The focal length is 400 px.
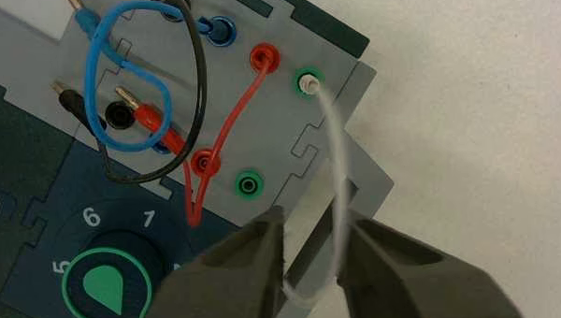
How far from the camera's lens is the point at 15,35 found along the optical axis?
179 millimetres

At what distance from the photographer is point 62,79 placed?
0.184 metres

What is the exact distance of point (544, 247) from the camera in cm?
29.4

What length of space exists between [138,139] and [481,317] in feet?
0.528

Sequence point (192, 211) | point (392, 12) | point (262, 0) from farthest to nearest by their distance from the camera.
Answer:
point (392, 12)
point (192, 211)
point (262, 0)

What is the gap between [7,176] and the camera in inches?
7.62

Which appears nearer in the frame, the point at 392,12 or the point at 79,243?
the point at 79,243

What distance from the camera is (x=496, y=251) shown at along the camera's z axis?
29.5 centimetres

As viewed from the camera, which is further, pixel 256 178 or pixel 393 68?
pixel 393 68

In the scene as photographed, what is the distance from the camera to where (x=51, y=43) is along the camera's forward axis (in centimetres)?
18.0

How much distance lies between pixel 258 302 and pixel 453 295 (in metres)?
0.037

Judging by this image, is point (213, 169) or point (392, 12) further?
point (392, 12)

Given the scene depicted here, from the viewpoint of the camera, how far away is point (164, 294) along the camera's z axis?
2.96 inches

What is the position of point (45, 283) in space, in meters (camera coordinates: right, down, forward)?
(-0.122, 0.065, 0.206)

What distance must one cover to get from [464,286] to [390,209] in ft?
0.707

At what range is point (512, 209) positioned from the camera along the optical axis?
0.288 meters

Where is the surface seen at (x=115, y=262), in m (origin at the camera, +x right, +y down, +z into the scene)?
(-0.075, 0.047, 0.182)

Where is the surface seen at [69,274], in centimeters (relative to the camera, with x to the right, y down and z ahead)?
(-9.6, 5.3, 18.2)

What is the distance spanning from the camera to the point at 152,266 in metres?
0.190

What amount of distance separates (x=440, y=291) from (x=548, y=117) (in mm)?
257

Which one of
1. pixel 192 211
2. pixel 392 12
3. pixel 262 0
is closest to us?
pixel 262 0

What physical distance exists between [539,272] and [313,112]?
0.779ft

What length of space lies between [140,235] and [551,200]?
0.919 feet
